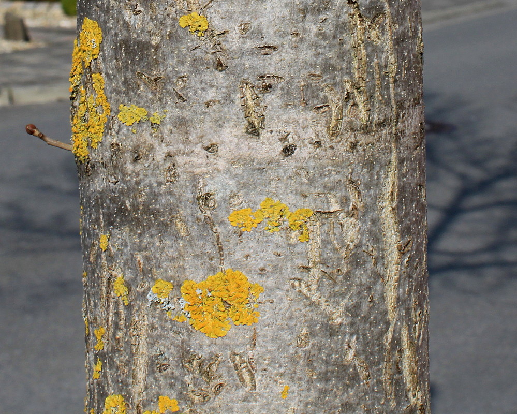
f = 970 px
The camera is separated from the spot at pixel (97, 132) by 22 inches.
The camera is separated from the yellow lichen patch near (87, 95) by 23 inches.
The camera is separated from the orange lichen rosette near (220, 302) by 22 inches.
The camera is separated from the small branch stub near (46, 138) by 25 inches.
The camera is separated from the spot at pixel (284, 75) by 21 inches.
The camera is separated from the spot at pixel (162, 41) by 21 inches.
